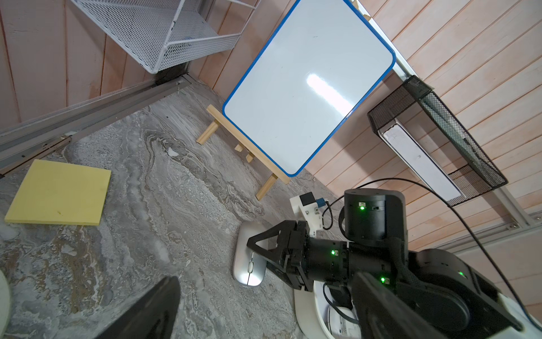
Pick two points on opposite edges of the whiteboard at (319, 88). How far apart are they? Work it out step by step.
Real size ≈ 20.6 cm
Endpoints: (267, 42), (349, 115)
Size in the image = √((349 - 267)² + (115 - 42)²) = 110 px
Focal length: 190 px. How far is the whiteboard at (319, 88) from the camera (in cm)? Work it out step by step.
Depth = focal length × real size / size in the image = 190 × 20.6 / 110 = 35.6 cm
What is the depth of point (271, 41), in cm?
35.7
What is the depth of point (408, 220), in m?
0.743
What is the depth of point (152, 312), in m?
0.072
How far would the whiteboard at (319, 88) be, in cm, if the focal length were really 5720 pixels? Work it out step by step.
Depth = focal length × real size / size in the image = 5720 × 20.6 / 110 = 1071.2 cm
